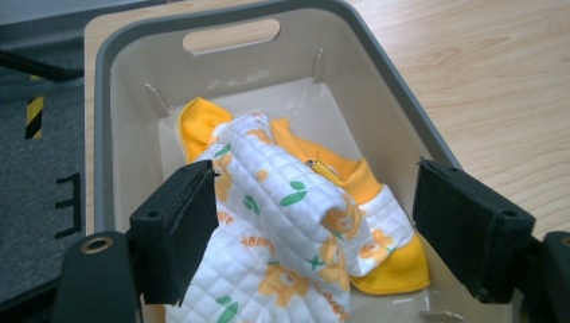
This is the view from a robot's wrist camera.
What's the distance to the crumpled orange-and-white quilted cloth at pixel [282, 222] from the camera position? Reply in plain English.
The camera's distance to the crumpled orange-and-white quilted cloth at pixel [282, 222] comes out to 142 millimeters.
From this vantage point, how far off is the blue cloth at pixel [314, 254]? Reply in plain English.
I can't find the blue cloth in this picture.
